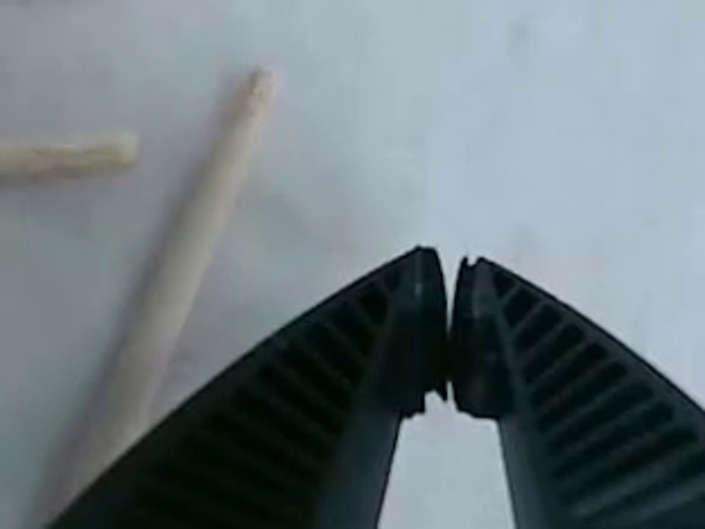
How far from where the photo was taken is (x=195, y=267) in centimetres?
15.3

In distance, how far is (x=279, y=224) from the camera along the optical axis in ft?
0.516

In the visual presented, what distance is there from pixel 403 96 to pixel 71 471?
0.072m

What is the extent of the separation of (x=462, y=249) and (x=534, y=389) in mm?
58

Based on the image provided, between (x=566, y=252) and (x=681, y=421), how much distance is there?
71 mm

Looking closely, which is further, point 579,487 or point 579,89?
point 579,89

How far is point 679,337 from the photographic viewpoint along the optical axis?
0.175 m

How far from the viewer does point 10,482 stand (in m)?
0.152

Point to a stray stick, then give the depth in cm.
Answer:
(163, 279), 15.4 cm

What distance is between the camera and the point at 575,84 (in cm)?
16.8

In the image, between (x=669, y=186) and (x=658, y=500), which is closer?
(x=658, y=500)

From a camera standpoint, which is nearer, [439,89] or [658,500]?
[658,500]

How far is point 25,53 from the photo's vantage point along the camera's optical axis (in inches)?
5.82

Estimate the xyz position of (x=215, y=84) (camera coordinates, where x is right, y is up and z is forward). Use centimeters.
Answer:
(-2.0, 2.7, 15.4)

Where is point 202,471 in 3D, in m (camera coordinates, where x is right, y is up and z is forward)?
(-0.014, -0.019, 0.101)

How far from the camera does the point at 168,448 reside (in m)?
0.105

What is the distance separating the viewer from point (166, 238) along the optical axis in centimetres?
15.4

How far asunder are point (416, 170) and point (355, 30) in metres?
0.024
